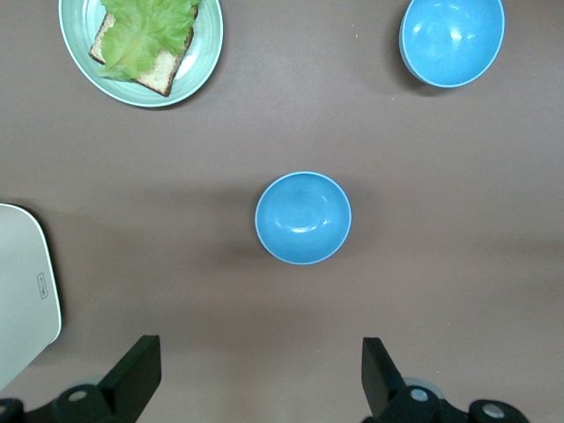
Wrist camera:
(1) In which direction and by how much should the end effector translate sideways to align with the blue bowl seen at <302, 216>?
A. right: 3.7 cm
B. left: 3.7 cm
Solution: A
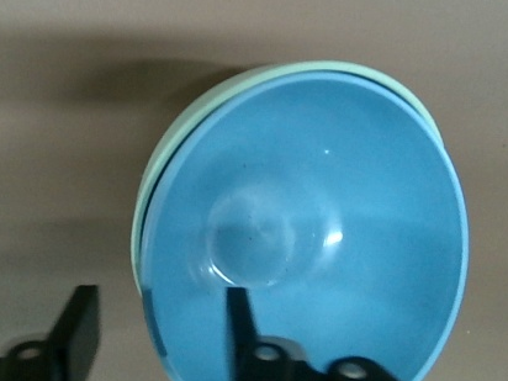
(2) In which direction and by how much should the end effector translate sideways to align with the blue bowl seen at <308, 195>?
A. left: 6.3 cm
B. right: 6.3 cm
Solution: B
